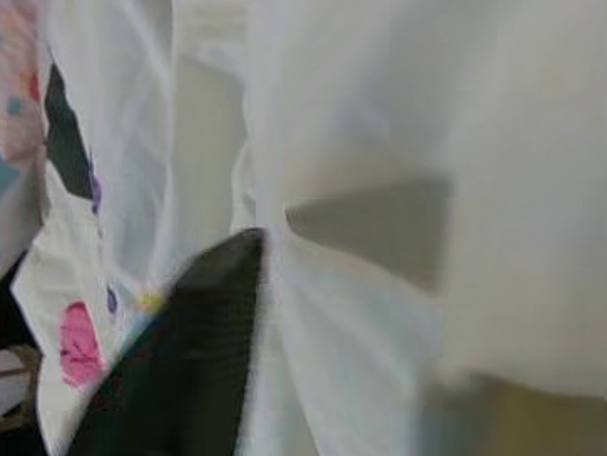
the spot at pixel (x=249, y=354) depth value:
11 centimeters
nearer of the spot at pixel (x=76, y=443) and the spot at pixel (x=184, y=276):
the spot at pixel (x=76, y=443)
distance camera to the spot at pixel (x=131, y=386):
8 centimeters
